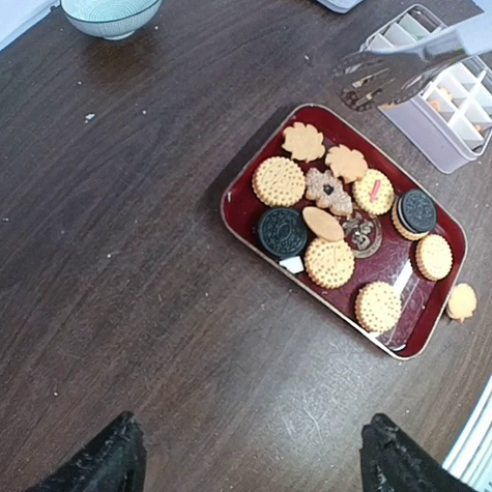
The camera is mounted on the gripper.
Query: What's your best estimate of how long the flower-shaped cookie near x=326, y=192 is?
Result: ~5.5 centimeters
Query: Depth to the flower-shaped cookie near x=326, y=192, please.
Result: ~32.1 centimeters
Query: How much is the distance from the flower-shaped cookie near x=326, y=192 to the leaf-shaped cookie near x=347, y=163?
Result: ~3.7 centimeters
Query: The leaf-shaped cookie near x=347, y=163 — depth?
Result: ~32.3 centimeters
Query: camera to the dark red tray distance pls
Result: ~33.0 centimeters
